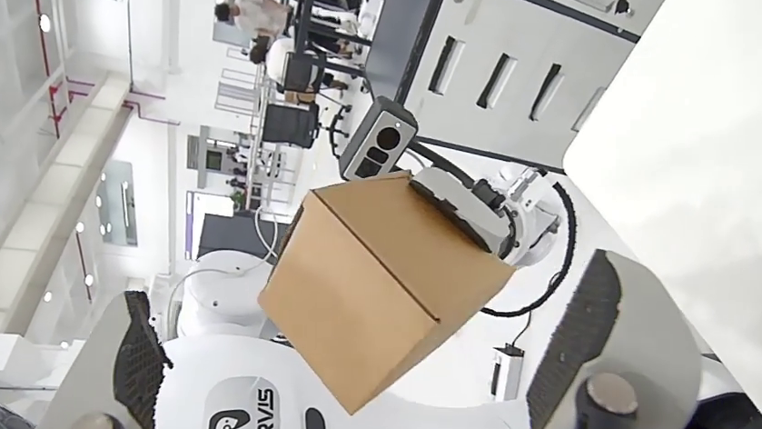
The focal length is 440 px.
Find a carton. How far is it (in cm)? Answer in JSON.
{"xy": [375, 290], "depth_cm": 17.7}
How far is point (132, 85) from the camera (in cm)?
638.2
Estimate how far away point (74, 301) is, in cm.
559.5
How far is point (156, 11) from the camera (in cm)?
580.1
